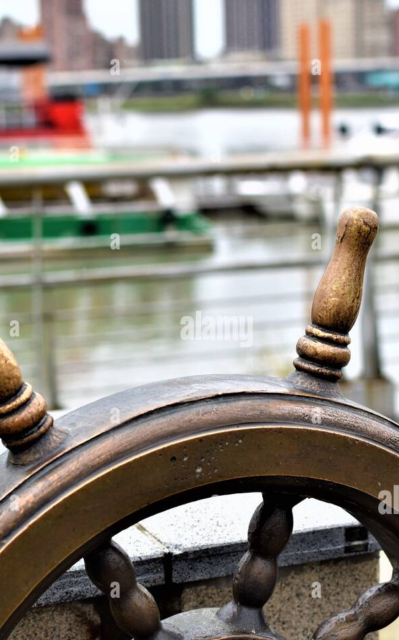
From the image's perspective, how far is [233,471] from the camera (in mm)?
1141

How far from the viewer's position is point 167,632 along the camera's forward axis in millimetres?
1217

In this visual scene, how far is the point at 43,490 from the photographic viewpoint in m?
1.08

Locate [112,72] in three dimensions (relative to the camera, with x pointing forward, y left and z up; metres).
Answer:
(3.23, 0.26, 0.74)

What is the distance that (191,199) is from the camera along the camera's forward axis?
18.8 meters

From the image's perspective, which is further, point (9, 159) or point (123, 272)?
point (9, 159)

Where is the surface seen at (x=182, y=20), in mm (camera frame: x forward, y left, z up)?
(15864, 254, 4389)

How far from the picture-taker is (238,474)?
114cm

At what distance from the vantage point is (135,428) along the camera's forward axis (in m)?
1.12

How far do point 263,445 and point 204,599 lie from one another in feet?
1.77

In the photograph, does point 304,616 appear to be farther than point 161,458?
Yes

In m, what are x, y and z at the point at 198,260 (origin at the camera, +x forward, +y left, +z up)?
(15.01, 0.02, 0.83)

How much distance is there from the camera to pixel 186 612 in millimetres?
1308

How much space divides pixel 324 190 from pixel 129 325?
4365mm

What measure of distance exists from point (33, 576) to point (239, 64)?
28.7 m

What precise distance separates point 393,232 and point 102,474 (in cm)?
1408

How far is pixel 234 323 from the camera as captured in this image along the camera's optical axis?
6.17m

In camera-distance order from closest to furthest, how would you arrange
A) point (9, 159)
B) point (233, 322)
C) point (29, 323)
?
1. point (233, 322)
2. point (29, 323)
3. point (9, 159)

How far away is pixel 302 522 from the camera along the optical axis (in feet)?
5.45

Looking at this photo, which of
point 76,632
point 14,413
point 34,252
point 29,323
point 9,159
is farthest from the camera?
point 9,159

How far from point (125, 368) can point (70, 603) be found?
5403mm

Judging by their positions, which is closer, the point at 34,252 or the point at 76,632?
the point at 76,632

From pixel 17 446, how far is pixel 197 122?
61.8m
